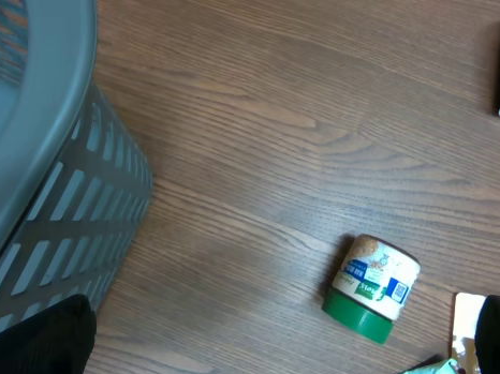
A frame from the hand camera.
Only counting the approach direction, the grey slatted plastic basket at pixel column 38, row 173 is forward of the fingertip plane by 2.0 centimeters.
The approach depth from the fingertips to the jar is about 16.8 centimeters.
Pointing the TCP at the grey slatted plastic basket means moving it in the image up.
The TCP must translate sideways to align with the grey slatted plastic basket, by 6.5 centimeters to the left.
For the fingers to line up with the jar, the hand should shift 8.9 centimeters to the right.
